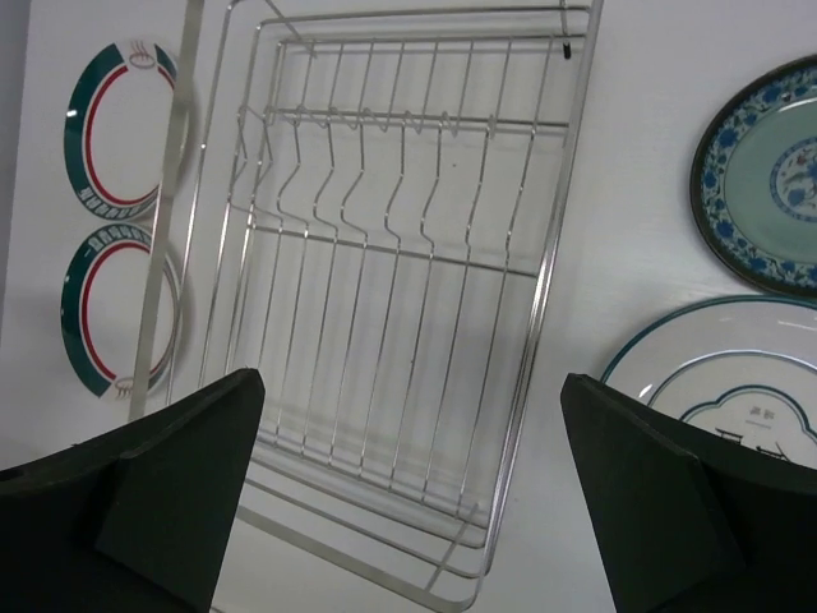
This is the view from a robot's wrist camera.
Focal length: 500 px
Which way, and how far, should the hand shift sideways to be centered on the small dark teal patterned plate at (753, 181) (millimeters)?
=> right: 224 mm
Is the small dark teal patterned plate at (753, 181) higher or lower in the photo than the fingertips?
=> higher
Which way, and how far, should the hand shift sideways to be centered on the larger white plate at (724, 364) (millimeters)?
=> right: 207 mm
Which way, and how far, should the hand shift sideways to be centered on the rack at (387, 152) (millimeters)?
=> left: 21 mm
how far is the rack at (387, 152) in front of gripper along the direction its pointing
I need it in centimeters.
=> 30.8 cm
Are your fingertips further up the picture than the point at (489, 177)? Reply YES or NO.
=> NO
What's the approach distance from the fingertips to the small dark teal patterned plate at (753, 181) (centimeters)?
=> 19.3 cm
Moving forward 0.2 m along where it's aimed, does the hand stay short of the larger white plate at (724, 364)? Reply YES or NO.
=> NO
